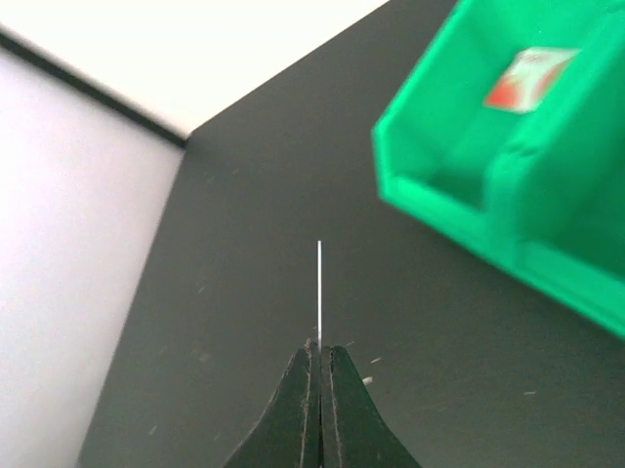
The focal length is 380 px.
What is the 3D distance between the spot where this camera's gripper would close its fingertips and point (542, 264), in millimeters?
177

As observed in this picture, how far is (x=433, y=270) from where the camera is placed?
1.011ft

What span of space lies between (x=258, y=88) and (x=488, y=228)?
1.925ft

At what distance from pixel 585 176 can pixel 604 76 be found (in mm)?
60

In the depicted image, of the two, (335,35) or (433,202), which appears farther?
(335,35)

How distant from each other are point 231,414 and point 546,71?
0.440 meters

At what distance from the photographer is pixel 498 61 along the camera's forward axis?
0.317 m

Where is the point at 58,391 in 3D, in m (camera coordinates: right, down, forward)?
(-0.469, 0.293, 0.707)

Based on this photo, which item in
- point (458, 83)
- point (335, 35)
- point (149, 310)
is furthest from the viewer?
point (149, 310)

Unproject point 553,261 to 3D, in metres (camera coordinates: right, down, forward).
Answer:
(0.135, 0.015, 0.209)

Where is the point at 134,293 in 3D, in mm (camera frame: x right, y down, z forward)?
(-378, 127, 825)

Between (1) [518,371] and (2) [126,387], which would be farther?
(2) [126,387]

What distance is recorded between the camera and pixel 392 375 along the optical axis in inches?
11.76

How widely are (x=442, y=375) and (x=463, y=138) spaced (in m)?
0.197

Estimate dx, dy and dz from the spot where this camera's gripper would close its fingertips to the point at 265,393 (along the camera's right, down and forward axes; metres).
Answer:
(-0.048, 0.130, 0.298)

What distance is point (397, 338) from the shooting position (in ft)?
1.009

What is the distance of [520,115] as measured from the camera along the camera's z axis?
0.990 feet

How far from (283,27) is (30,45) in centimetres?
51.4

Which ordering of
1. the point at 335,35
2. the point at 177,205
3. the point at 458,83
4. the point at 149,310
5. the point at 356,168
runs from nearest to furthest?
the point at 458,83
the point at 356,168
the point at 335,35
the point at 149,310
the point at 177,205

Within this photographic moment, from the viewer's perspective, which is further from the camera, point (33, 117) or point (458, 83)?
point (33, 117)

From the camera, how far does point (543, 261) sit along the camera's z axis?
0.214m

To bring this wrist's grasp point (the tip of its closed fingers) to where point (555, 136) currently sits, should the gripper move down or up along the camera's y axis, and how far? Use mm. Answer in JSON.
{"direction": "up", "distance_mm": 86}

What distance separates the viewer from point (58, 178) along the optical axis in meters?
0.752

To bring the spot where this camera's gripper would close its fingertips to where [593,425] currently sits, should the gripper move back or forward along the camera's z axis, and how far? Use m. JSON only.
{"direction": "forward", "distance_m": 0.108}

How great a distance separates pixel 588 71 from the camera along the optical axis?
0.195 metres

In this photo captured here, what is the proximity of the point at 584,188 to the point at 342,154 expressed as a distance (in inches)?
10.34

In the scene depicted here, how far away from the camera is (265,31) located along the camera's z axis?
595 mm
